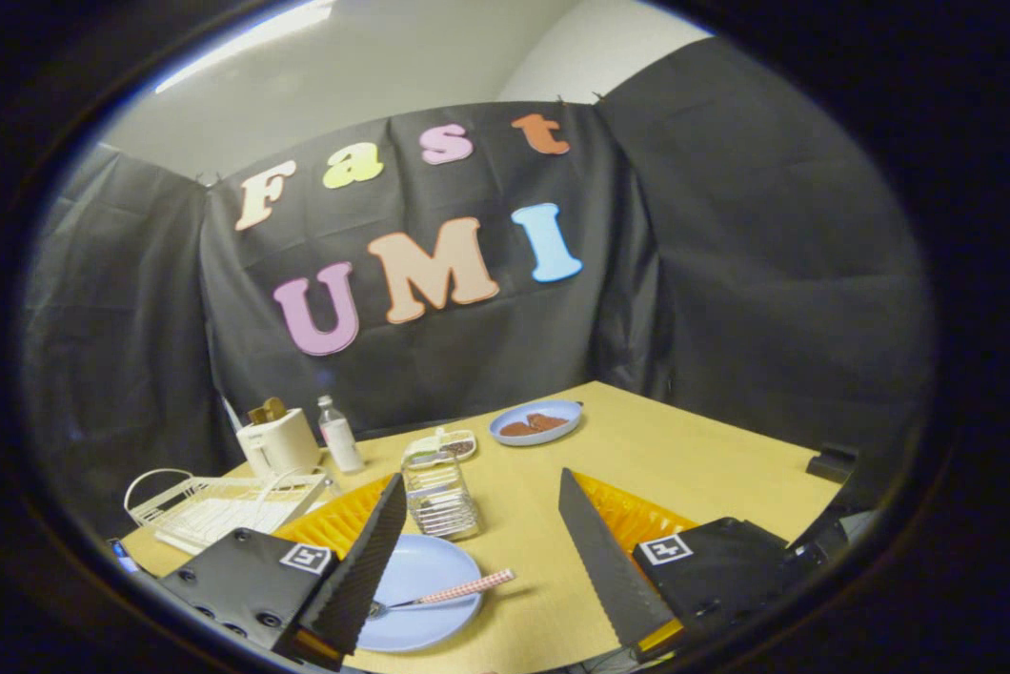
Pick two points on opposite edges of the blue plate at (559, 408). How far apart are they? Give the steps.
True size ≈ 19.0 cm
Edge pixels: (491, 434), (580, 412)
Size in the image = √((580 − 491)² + (434 − 412)²) = 92 px
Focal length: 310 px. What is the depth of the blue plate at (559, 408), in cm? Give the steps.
Distance from the camera = focal length × true size / size in the image = 310 × 19.0 / 92 = 64.0 cm
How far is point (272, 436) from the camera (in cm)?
50.8
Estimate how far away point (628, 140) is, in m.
0.831
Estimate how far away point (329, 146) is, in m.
0.862
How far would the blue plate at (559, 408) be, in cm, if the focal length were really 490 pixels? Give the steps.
Distance from the camera = focal length × true size / size in the image = 490 × 19.0 / 92 = 101.2 cm
